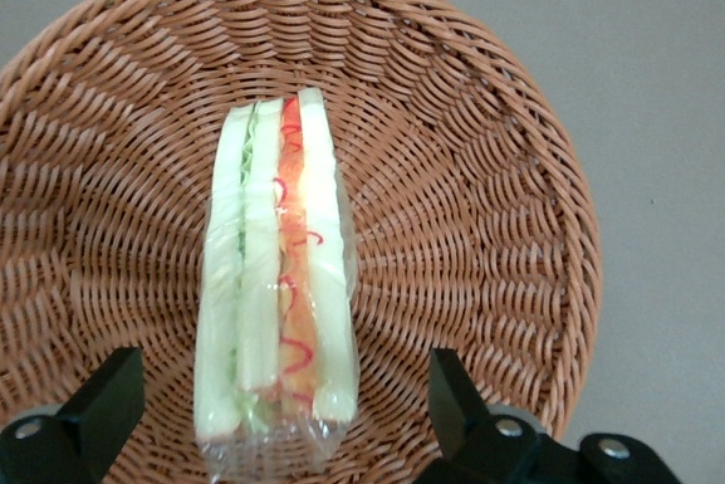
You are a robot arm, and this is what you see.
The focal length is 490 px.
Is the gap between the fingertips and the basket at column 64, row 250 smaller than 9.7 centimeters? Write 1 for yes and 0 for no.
0
